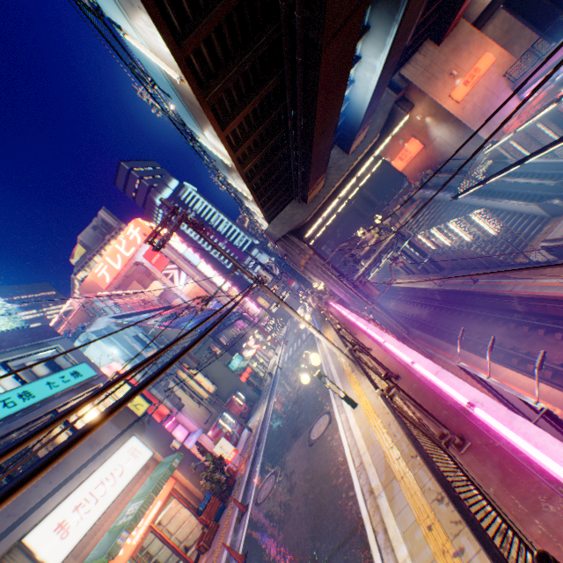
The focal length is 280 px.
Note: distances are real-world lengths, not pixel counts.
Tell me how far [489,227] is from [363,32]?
12607mm

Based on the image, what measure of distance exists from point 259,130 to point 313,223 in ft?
48.8

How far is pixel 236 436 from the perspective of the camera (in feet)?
65.7

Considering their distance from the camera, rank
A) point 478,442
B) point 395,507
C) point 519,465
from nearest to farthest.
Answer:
point 519,465
point 478,442
point 395,507

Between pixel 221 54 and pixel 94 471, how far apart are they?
14.7 metres

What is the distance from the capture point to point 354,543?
225 inches

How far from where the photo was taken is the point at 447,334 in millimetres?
21609

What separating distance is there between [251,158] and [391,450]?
1242 centimetres

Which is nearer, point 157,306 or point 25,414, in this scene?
point 25,414

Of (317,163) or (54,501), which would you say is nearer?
(54,501)

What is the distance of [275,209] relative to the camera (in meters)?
23.7

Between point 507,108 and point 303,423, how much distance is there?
28676 mm

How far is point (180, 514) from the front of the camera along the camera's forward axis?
1275 centimetres

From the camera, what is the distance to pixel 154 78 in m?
8.83

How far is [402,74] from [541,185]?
45.2ft

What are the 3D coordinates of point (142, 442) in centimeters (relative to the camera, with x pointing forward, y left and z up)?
(1330, 659, -758)

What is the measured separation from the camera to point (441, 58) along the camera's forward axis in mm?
23188

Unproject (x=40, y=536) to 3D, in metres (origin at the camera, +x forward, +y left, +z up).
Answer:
(8.25, 7.08, -7.46)

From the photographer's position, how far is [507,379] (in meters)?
12.9

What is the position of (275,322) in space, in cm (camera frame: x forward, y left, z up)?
(6250, 127, -908)

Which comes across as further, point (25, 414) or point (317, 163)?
point (317, 163)

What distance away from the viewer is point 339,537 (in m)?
6.15

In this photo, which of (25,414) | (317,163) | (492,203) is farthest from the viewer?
(492,203)
